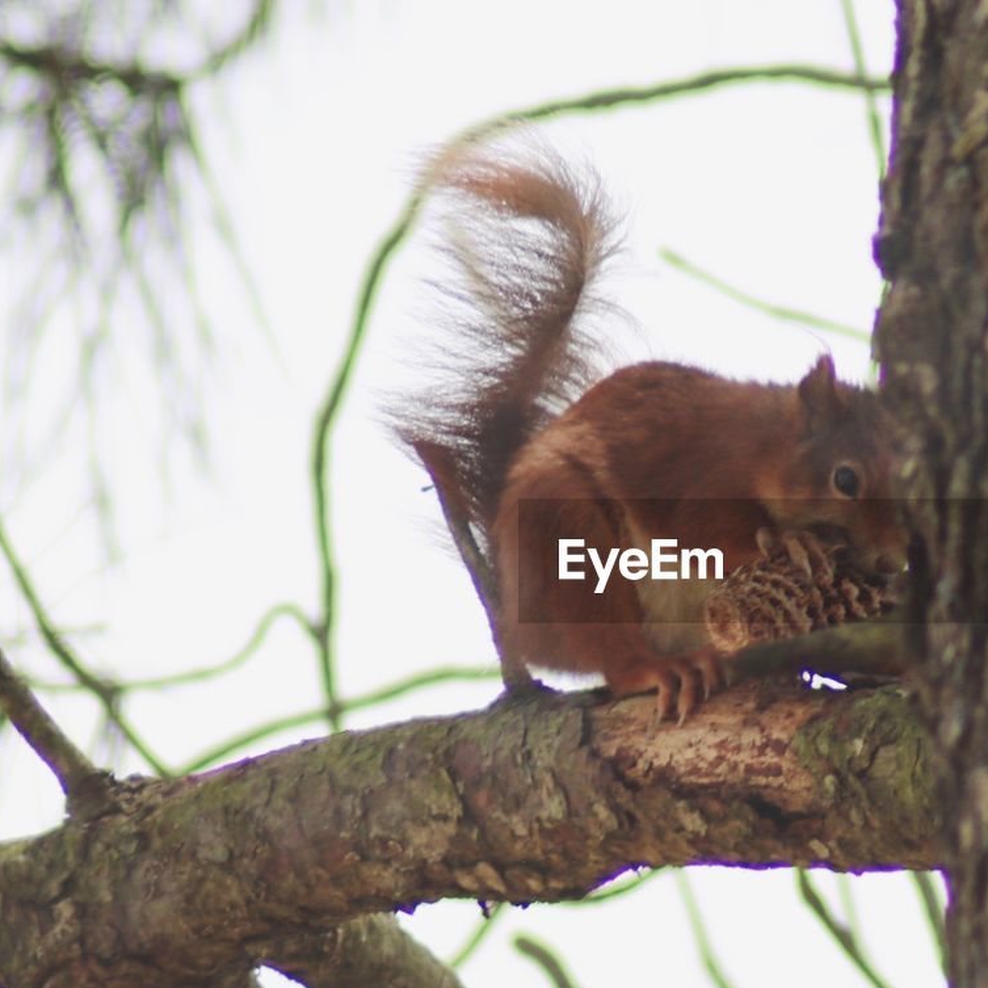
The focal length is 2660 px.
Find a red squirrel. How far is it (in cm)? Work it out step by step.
Position in the image: (621, 444)
Endpoints: (429, 172), (722, 681)
Span in pixels = sqrt((722 - 429)**2 + (681 - 172)**2) = 587 px
Physical span ~ 23.3 cm
Depth = focal length * physical span / span in pixels = 2660 * 23.3 / 587 = 105.6 cm
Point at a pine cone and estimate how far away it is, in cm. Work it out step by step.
Position in the image: (793, 593)
Endpoints: (707, 613), (886, 576)
Span in pixels = sqrt((886 - 707)**2 + (613 - 576)**2) = 183 px
Physical span ~ 6.5 cm
Depth = focal length * physical span / span in pixels = 2660 * 6.5 / 183 = 94.5 cm
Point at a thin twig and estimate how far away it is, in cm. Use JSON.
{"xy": [19, 568], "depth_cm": 91.5}
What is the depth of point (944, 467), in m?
0.630
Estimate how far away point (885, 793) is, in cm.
80.6
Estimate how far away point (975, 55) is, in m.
0.637
